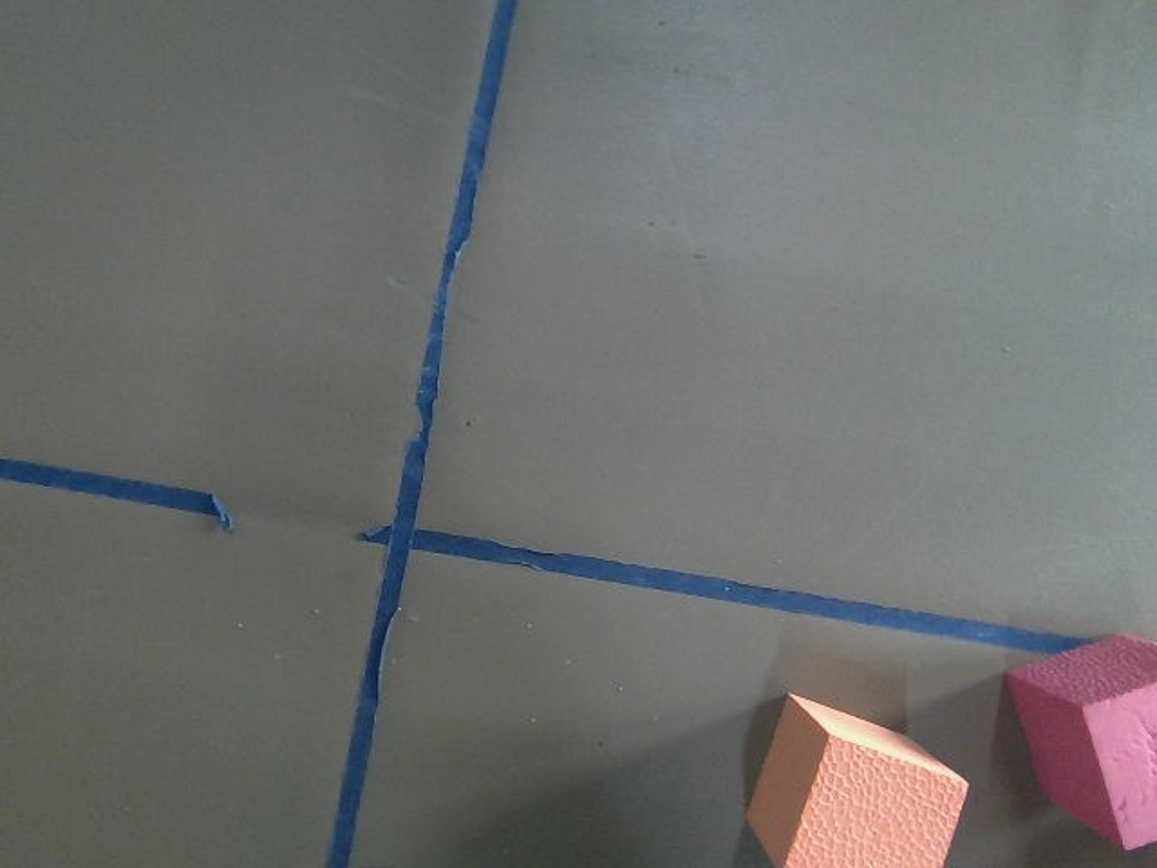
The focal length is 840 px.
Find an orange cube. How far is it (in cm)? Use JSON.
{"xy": [850, 794], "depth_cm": 32.9}
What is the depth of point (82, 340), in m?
0.39
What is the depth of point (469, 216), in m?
0.40
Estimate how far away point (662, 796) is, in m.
0.39
